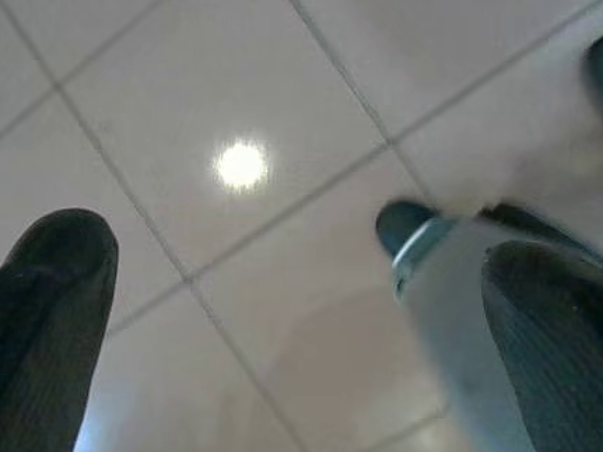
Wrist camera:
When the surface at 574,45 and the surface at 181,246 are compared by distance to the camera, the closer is the surface at 574,45.
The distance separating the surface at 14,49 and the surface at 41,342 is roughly 755 millimeters.
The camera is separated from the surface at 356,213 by 647 millimeters.
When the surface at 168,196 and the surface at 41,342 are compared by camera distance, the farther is the surface at 168,196.
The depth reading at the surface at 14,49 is 697 millimeters.
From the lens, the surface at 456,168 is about 624 millimeters away.
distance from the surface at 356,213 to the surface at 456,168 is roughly 119 millimeters
